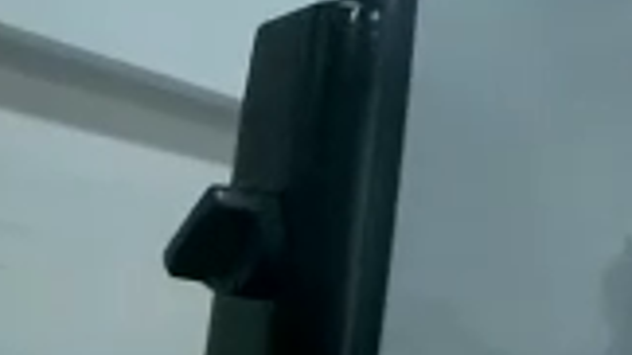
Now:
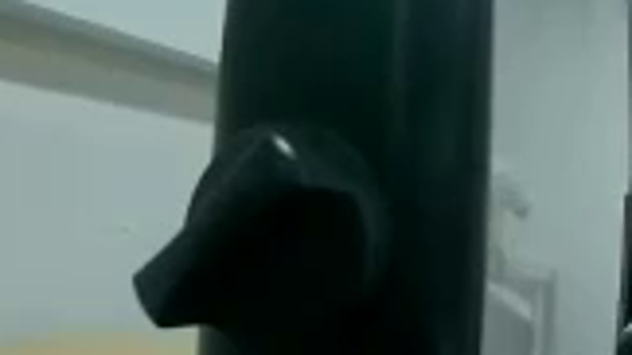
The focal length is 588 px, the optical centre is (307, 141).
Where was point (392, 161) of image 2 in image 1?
moved
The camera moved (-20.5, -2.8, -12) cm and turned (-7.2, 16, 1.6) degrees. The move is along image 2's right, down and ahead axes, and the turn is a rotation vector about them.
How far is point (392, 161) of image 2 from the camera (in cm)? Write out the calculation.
Match in image 1: it moved, so can't triangulate
Depth by eye ≈ 9.8 cm
